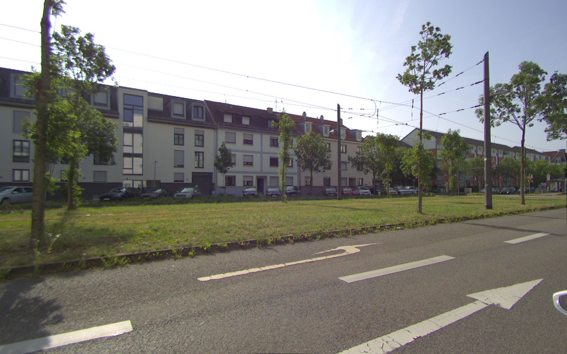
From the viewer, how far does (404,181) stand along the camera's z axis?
72.8m

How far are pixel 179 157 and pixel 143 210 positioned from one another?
1026 inches

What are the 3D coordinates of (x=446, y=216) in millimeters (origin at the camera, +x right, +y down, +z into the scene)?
(6369, 1439, 11540)

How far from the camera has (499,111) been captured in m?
22.4

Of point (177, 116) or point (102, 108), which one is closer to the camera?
point (102, 108)

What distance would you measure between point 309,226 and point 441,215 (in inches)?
260

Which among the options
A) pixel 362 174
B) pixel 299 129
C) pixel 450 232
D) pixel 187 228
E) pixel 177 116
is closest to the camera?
pixel 187 228

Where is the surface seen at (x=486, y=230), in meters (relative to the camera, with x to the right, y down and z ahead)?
(6.34, 1.57, 9.18)

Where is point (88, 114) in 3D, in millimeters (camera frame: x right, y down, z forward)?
(-17023, -5387, 25120)

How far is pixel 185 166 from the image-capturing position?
38439 mm

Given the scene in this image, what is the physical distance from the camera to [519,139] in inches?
806

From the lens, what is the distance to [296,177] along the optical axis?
4881 centimetres

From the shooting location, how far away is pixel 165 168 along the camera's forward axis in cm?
3699

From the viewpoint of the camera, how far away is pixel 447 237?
7.89m

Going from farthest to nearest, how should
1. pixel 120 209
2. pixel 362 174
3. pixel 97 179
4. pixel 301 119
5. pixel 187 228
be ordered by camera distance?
1. pixel 362 174
2. pixel 301 119
3. pixel 97 179
4. pixel 120 209
5. pixel 187 228

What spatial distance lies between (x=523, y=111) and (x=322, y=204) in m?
14.2

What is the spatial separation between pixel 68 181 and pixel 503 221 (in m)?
19.8

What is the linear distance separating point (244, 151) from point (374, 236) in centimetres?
3684

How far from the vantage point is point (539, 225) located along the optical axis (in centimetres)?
1039

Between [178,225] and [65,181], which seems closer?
[178,225]

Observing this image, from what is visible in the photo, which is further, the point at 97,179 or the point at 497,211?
the point at 97,179

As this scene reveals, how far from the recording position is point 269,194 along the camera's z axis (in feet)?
104

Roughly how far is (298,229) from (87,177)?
33.2 m
